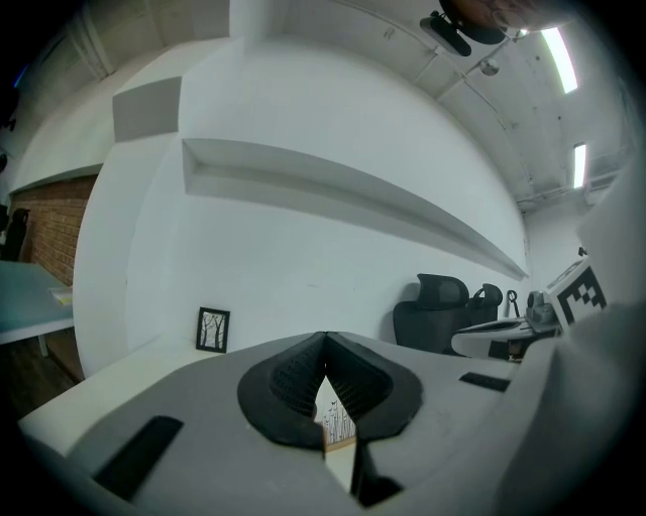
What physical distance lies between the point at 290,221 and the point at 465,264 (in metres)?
1.28

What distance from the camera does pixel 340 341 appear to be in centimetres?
9.4

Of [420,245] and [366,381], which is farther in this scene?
[420,245]

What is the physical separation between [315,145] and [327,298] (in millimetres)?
572

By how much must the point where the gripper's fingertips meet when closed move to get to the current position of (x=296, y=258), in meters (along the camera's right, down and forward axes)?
(-0.115, -0.047, 0.461)

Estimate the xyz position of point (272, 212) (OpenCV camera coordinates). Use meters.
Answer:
(-0.203, -0.173, 0.560)

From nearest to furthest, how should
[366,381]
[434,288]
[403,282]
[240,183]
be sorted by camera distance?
[366,381]
[240,183]
[434,288]
[403,282]

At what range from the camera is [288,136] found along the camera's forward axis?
1.433ft

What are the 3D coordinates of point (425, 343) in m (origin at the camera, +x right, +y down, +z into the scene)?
(0.465, 0.400, 0.573)

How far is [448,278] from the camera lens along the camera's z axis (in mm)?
671

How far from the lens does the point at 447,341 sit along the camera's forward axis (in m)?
0.59

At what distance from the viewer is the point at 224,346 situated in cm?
43.4

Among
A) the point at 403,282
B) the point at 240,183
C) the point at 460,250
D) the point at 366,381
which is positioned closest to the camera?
the point at 366,381

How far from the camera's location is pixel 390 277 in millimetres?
688

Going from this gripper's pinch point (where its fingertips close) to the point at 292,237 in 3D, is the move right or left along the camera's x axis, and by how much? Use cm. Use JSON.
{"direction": "left", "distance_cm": 13.2}

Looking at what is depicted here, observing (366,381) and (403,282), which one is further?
(403,282)

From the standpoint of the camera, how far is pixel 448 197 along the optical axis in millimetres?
670

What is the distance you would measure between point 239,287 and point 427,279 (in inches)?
31.64

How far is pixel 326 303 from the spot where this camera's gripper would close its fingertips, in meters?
0.49

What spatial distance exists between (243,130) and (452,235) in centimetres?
131.4

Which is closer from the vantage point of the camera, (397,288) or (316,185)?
(316,185)

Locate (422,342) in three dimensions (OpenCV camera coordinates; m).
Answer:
(0.447, 0.391, 0.573)

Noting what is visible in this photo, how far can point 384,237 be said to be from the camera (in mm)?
699

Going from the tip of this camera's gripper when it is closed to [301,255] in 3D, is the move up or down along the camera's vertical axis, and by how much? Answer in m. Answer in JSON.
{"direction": "up", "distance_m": 0.058}

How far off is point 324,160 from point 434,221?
73.4cm

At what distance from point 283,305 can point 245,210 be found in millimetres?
390

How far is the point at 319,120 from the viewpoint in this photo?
48.0 centimetres
